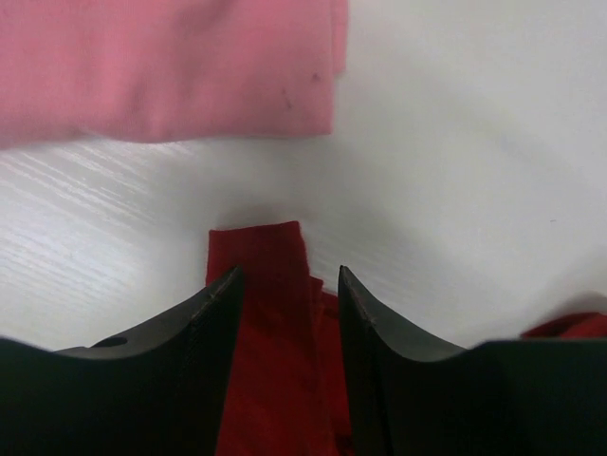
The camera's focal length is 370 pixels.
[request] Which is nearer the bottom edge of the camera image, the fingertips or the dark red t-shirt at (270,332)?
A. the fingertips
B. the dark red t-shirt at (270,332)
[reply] B
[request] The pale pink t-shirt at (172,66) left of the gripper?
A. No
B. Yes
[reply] B
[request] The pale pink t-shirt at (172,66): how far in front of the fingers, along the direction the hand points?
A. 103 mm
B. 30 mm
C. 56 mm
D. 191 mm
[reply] B
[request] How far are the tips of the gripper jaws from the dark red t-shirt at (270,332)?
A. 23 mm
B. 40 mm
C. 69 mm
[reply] B
